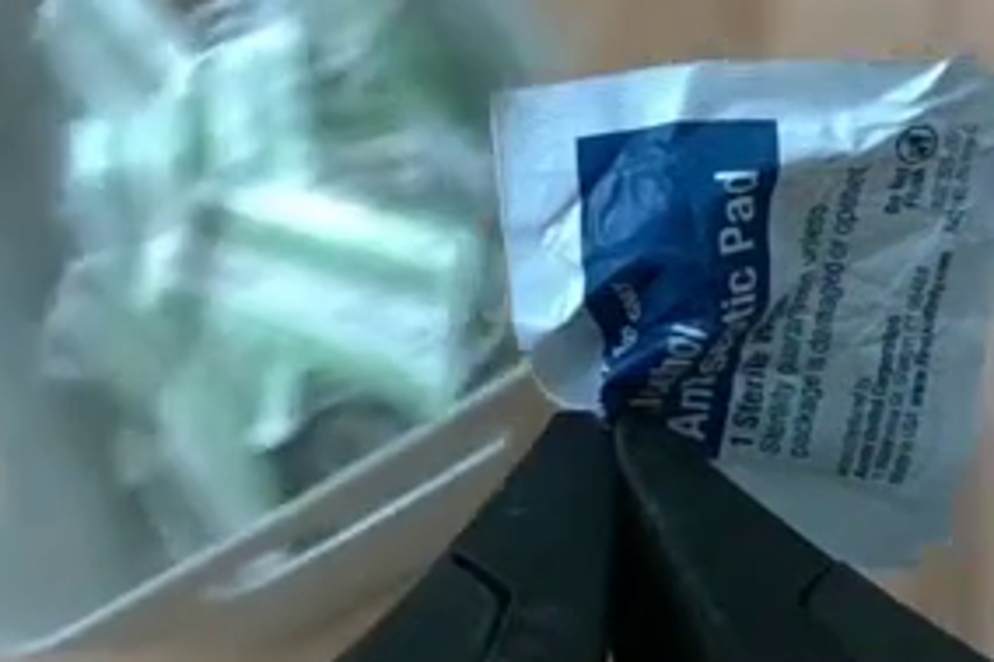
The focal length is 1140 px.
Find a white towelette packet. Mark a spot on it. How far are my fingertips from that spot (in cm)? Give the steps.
Where the fingertips would meet: at (618, 489), depth ≈ 11.0 cm
White towelette packet: at (757, 208), depth ≈ 9.9 cm
Forward = object depth − fingertip depth = 9.9 − 11.0 = -1.1 cm
Right of the fingertips ≈ 1.1 cm
Down from the fingertips ≈ -2.6 cm
Total distance = √(forward² + right² + down²) = √((-1.1)² + 1.1² + (-2.6)²) = 3.0 cm
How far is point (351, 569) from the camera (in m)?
0.223
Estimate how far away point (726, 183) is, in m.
0.099
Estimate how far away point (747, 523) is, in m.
0.081
